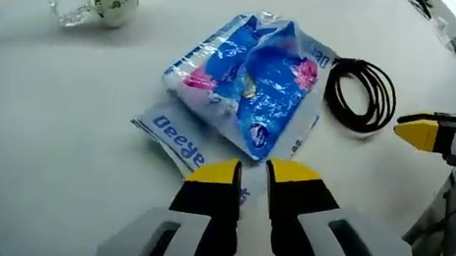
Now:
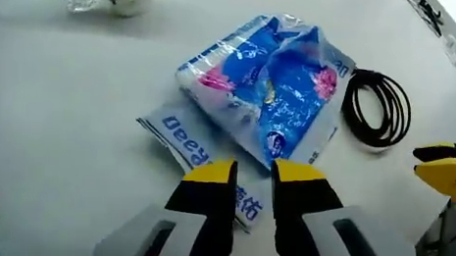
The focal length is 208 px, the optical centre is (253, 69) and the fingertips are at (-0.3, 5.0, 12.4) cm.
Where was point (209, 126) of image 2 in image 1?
[196, 122]
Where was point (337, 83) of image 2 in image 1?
[318, 74]
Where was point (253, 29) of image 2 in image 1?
[233, 29]
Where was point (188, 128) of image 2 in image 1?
[177, 125]
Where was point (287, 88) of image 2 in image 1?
[268, 82]
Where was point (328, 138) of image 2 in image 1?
[310, 126]
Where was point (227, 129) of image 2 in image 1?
[211, 124]
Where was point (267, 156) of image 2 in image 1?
[250, 146]
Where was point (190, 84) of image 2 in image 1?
[176, 86]
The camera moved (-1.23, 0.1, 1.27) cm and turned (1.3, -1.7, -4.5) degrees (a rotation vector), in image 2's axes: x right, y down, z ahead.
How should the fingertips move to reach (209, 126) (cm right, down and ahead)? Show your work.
Same point in image 1: (196, 122)
Lens distortion: too large to triangulate
Depth ≈ 14.7 cm
Right of the camera ≈ -3.3 cm
Down from the camera ≈ 4.2 cm
Offset = (right, down, depth) - fingertips = (-3.3, 4.2, 14.7) - (-0.3, 5.0, 12.4) = (-3.0, -0.8, 2.3) cm
If I closed now, would that point be between the fingertips? no
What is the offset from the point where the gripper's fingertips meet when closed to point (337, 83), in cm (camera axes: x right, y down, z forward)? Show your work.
Same point in image 1: (318, 74)
Lens distortion: too large to triangulate
Depth ≈ 22.0 cm
Right of the camera ≈ 9.5 cm
Down from the camera ≈ 1.6 cm
Offset = (right, down, depth) - fingertips = (9.5, 1.6, 22.0) - (-0.3, 5.0, 12.4) = (9.8, -3.4, 9.6) cm
If I closed now, would that point be between the fingertips? no
